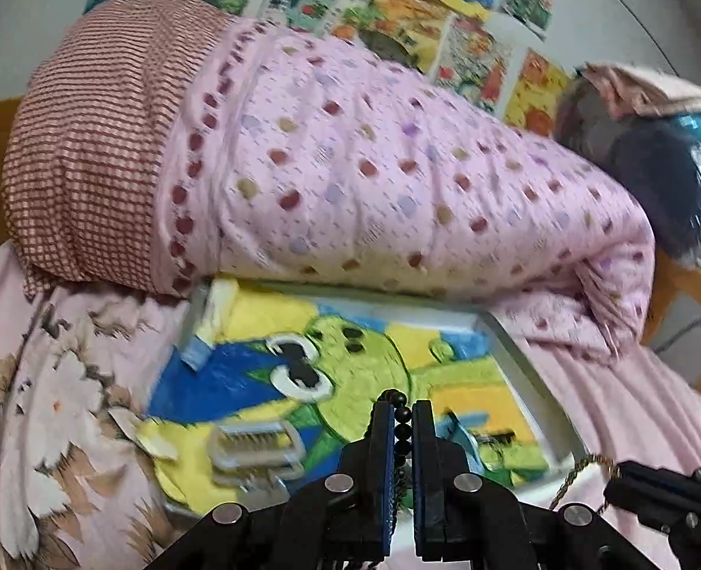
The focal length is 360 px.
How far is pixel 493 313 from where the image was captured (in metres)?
0.477

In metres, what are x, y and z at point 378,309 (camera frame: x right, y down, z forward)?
(0.032, 0.028, 0.414)

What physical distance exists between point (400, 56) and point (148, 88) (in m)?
0.871

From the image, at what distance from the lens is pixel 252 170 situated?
0.991ft

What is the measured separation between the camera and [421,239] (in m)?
0.343

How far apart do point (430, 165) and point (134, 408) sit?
1.153 feet

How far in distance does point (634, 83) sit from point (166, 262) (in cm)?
81.5

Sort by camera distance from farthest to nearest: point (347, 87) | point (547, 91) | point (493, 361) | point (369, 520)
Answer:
point (547, 91), point (493, 361), point (347, 87), point (369, 520)

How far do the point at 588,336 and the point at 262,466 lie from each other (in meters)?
0.475

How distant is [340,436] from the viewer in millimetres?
267

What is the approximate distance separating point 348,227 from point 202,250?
5.34 inches

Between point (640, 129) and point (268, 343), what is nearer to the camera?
point (268, 343)

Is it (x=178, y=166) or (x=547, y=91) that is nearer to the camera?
(x=178, y=166)

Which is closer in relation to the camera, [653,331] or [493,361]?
[493,361]

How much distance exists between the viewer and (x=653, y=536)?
0.598ft

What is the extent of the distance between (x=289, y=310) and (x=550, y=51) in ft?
4.444

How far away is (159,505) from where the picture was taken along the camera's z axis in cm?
16.7

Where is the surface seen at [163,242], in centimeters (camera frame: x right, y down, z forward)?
(-17.0, -4.1, 29.3)

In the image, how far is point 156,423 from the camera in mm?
187

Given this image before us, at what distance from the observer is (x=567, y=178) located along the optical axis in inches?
14.76

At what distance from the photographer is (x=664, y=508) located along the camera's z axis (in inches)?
3.38

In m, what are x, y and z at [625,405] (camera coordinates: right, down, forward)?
(0.362, 0.154, 0.353)

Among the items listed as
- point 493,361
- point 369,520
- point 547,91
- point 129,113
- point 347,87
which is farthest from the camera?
point 547,91
